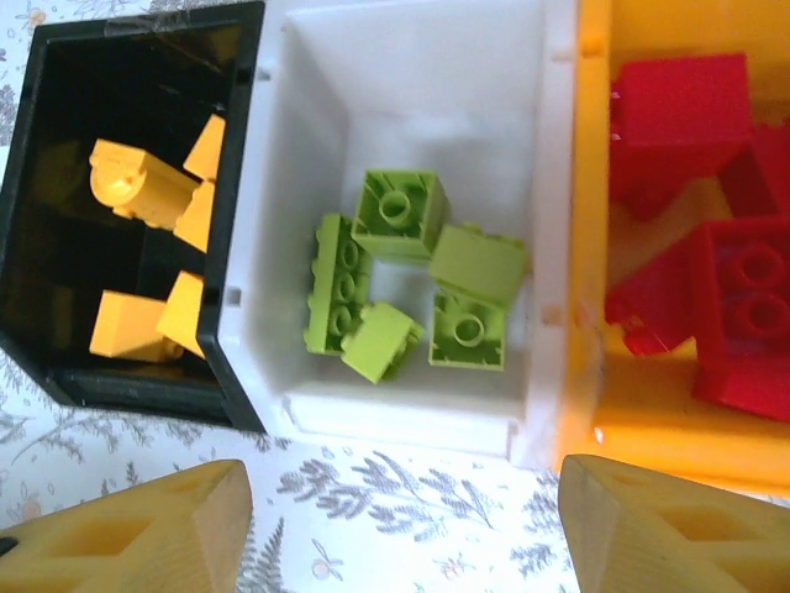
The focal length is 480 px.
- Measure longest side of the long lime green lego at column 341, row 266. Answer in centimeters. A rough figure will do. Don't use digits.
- Six centimetres
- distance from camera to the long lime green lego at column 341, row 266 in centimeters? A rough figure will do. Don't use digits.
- Twenty-two centimetres
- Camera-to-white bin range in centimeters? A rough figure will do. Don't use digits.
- Twenty-two centimetres
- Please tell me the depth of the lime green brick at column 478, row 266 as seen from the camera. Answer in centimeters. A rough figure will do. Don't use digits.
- Seventeen centimetres
